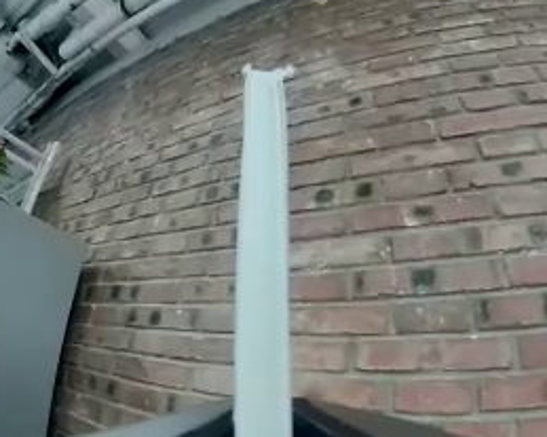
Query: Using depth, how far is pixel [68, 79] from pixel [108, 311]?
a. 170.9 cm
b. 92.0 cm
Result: a
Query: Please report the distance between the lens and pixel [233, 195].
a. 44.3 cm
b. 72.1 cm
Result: b
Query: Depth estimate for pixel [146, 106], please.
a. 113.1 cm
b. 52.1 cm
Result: a
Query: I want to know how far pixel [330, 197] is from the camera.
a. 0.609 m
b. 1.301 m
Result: a
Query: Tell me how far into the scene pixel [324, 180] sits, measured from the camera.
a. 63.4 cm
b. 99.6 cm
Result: a
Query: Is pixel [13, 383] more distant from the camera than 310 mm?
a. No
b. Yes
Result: b
